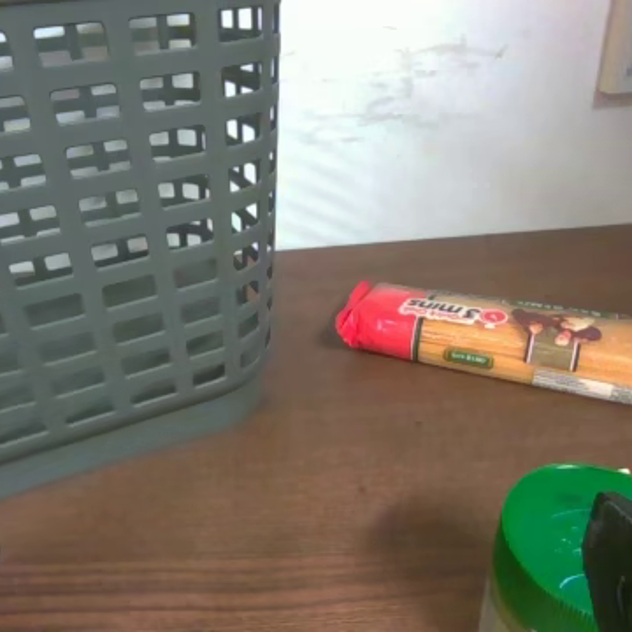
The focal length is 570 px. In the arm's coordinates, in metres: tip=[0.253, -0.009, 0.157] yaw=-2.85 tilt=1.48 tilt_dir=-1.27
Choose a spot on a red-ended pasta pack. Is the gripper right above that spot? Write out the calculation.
Red-ended pasta pack: at (580, 351)
Spot straight below the gripper: below the picture
Offset right in the picture: about 0.177 m
Offset up in the picture: about 0.248 m
Picture right, in the arm's axes = (cos(yaw), sin(yaw)) = (cos(-2.85), sin(-2.85)) = (-0.958, -0.287)
Picture up, in the arm's axes = (-sin(yaw), cos(yaw)) = (0.287, -0.958)
Move = offset right * picture right + offset up * picture up = 0.177 * (-0.958, -0.287) + 0.248 * (0.287, -0.958) = (-0.098, -0.288) m
New position = tip + move = (0.253, -0.009) + (-0.098, -0.288) = (0.155, -0.297) m
Length of the move = sqrt((-0.098)^2 + (-0.288)^2) = 0.304 m
Lined up (within 0.02 m)? 0.304 >= 0.02, so no
